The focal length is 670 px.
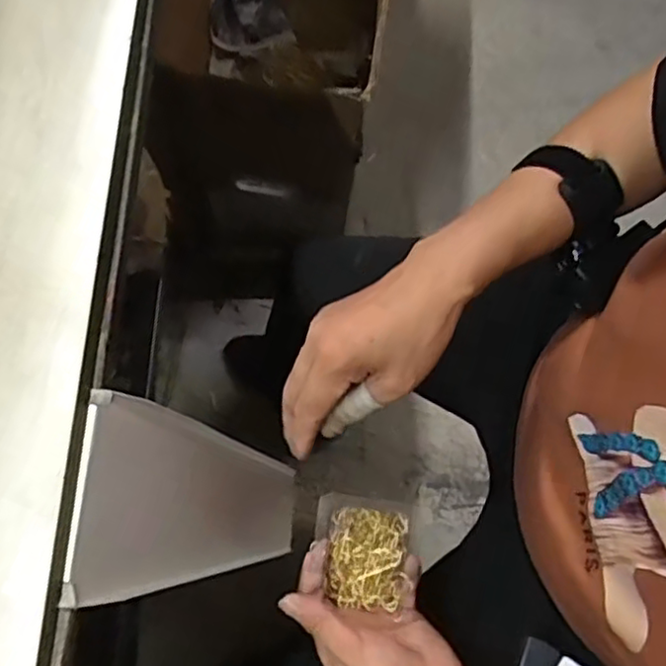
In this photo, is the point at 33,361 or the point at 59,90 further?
the point at 59,90

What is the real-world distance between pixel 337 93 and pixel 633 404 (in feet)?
2.07

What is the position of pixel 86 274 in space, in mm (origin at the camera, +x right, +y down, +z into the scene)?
(-149, -35, 402)

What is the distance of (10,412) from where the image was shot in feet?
1.25

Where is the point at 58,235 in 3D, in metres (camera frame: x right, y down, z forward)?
(-0.167, -0.059, 0.407)

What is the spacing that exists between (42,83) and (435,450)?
2.816 ft

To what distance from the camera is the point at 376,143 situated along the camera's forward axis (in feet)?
4.57

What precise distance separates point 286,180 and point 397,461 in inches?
19.48

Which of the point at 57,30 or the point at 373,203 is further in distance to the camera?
the point at 373,203

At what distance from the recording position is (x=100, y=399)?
0.39 m

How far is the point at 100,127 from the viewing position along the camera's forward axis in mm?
434

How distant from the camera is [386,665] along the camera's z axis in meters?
0.43

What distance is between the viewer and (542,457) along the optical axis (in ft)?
1.42

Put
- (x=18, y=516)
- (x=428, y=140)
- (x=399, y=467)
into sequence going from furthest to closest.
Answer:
(x=428, y=140)
(x=399, y=467)
(x=18, y=516)

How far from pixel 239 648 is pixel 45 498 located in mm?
689

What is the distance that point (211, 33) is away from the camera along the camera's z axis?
1.26 meters

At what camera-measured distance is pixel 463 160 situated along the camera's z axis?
1504 millimetres

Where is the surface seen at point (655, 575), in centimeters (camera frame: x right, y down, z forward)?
(15.5, 11.7, 32.0)

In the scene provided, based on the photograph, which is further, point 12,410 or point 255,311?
point 255,311

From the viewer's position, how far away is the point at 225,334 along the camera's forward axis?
1181 mm

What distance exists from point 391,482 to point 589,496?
0.74m

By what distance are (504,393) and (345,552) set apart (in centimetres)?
19.7

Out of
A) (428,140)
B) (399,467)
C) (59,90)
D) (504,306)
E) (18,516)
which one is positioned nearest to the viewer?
(18,516)
